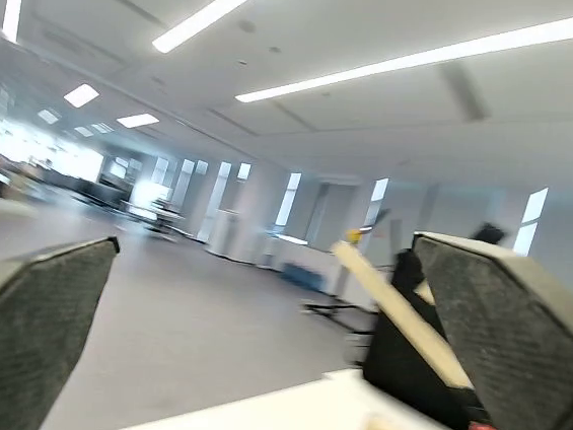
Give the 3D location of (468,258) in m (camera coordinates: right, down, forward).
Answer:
(0.041, 0.010, 0.068)

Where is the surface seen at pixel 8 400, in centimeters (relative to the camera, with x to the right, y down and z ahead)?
(-4.8, 3.2, 5.0)

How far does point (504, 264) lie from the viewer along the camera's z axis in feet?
0.195

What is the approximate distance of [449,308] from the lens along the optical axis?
0.075 meters

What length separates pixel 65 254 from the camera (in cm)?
7.1

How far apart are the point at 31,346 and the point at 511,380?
90 millimetres

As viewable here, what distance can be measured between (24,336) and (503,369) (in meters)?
0.090

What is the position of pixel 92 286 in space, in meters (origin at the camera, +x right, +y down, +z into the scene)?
(-0.052, 0.019, 0.082)

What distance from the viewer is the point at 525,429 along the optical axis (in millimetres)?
52

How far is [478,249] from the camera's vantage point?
0.066 meters

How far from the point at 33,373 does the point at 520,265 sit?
96 mm

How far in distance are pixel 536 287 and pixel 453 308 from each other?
0.022 m

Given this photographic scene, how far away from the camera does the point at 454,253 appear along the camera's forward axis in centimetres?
7.3

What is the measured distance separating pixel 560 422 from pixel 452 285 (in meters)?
0.032

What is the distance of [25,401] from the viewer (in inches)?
2.13

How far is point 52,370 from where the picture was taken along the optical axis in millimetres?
63

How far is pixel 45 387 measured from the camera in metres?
0.060
